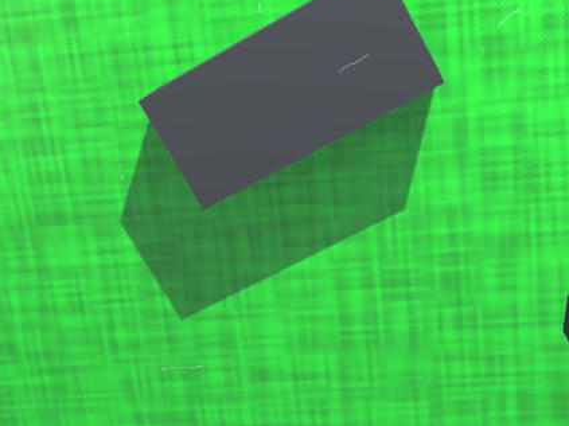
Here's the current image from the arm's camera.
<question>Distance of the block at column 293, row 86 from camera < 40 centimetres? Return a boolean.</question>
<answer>True</answer>
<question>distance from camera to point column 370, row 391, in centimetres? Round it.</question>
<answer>40 centimetres.</answer>
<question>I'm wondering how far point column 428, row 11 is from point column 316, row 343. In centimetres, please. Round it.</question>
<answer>15 centimetres.</answer>
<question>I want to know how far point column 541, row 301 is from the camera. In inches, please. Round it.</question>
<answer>15 inches.</answer>
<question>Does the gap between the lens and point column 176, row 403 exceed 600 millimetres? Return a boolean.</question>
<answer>False</answer>
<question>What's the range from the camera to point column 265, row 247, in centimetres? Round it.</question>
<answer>38 centimetres.</answer>
